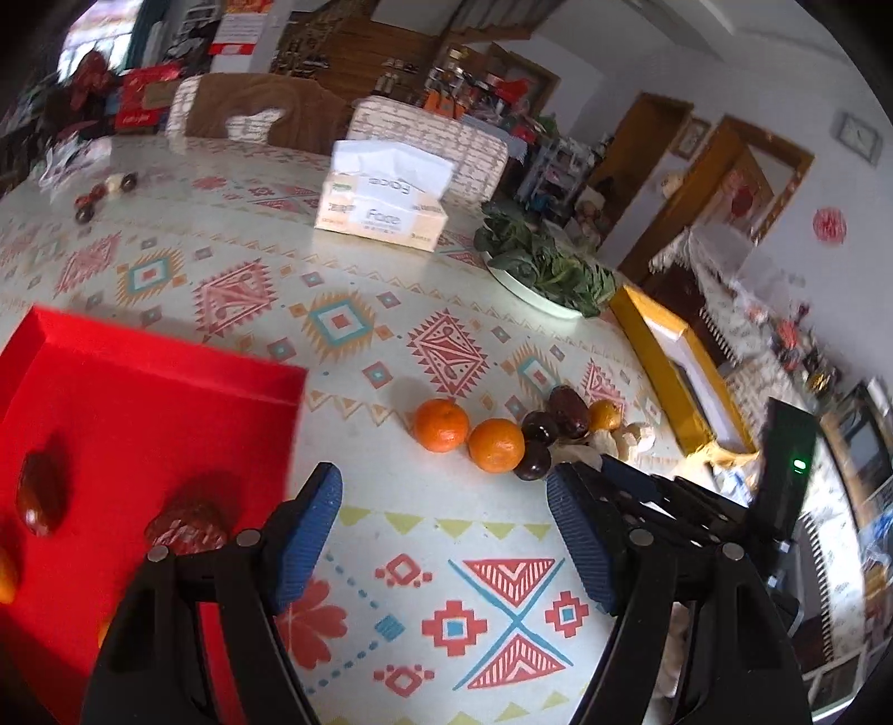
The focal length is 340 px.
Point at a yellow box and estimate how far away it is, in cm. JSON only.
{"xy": [640, 315], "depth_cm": 45.1}
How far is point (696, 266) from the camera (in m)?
1.333
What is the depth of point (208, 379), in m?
0.168
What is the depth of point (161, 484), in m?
0.126
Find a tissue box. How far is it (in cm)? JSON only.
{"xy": [377, 207], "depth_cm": 31.9}
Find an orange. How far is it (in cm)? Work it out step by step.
Position in the image: (497, 441)
Endpoints: (467, 445), (524, 445)
Size in pixels = 524 − 467 = 57 px
Real size ≈ 3.5 cm
Distance from the camera = focal length × real size / size in pixels = 340 × 3.5 / 57 = 20.9 cm
